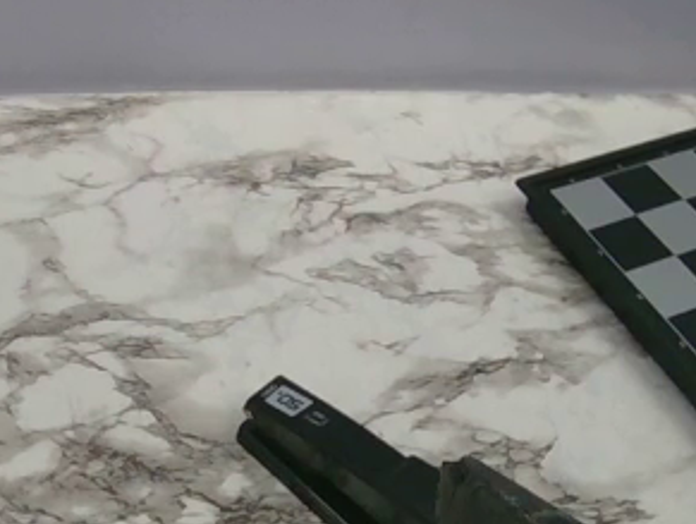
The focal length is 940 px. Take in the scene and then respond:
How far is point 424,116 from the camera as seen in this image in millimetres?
657

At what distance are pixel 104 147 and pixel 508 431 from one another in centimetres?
30.9

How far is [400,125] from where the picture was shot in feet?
2.127

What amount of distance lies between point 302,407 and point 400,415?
2.81 inches

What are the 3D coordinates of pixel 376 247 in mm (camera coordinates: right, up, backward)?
(16, 8, -567)

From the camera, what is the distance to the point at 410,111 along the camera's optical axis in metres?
0.660

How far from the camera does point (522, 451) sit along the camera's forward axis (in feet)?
1.579

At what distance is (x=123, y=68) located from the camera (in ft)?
2.094

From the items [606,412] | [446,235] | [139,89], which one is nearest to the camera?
[606,412]

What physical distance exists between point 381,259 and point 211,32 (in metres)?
0.199

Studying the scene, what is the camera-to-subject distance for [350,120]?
645 mm

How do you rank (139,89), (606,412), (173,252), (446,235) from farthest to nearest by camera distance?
(139,89)
(446,235)
(173,252)
(606,412)

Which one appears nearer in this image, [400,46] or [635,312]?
[635,312]

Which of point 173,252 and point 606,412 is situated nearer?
point 606,412

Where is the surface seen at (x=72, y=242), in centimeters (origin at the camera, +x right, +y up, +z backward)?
(-16.2, 1.2, -54.0)

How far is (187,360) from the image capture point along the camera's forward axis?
1.616 feet

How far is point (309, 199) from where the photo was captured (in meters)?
0.588

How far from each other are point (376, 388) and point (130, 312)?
0.141 meters

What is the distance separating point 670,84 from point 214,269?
0.373 meters

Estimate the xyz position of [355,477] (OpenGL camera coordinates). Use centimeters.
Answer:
(0.3, -9.4, -40.9)

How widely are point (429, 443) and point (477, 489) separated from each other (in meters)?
0.351

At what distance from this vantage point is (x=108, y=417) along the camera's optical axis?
18.13 inches
